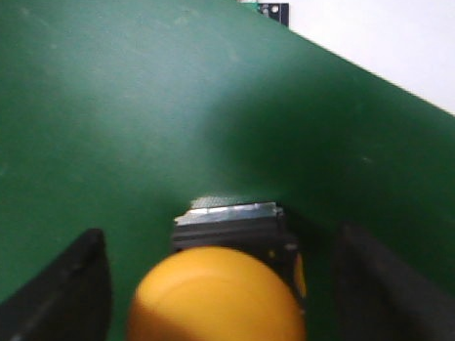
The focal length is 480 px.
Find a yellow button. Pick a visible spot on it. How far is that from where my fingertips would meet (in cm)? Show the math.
Where the fingertips would meet: at (226, 262), depth ≈ 11.7 cm
Yellow button: at (213, 314), depth ≈ 10.2 cm
Forward = object depth - fingertip depth = 10.2 - 11.7 = -1.5 cm
Right of the fingertips ≈ -0.3 cm
Down from the fingertips ≈ 0.7 cm
Distance = sqrt(forward^2 + right^2 + down^2) = sqrt((-1.5)^2 + (-0.3)^2 + 0.7^2) = 1.7 cm
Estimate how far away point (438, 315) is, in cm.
7.6
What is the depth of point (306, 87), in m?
0.16
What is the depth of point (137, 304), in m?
0.11
